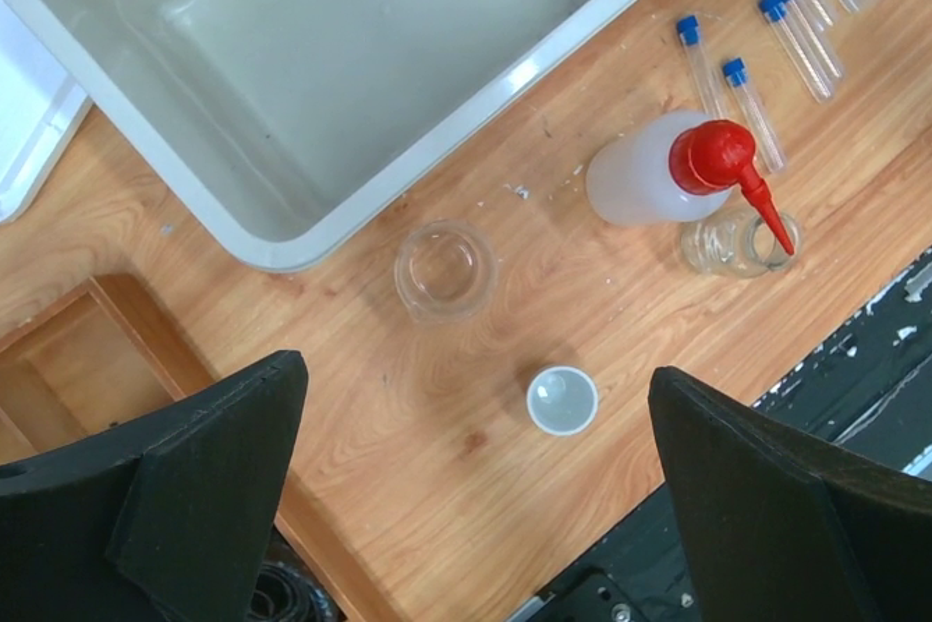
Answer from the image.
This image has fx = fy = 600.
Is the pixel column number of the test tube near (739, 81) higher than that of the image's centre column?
Yes.

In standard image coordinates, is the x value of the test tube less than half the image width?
No.

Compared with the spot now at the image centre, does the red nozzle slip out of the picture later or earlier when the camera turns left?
Earlier.

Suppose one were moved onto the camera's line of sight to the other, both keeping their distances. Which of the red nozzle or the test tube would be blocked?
The test tube.

